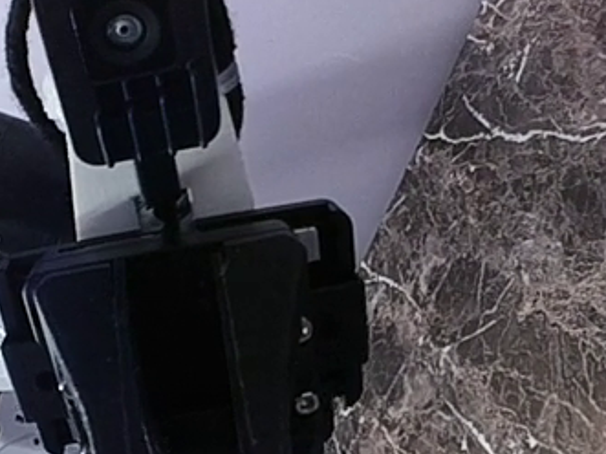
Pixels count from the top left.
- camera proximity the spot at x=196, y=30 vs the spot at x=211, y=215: the spot at x=196, y=30
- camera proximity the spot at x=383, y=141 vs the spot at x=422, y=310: the spot at x=422, y=310
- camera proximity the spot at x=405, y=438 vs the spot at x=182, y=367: the spot at x=182, y=367
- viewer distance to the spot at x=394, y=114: 0.71 metres
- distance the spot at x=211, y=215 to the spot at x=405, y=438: 0.39 metres
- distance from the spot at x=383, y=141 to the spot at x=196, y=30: 0.61 metres
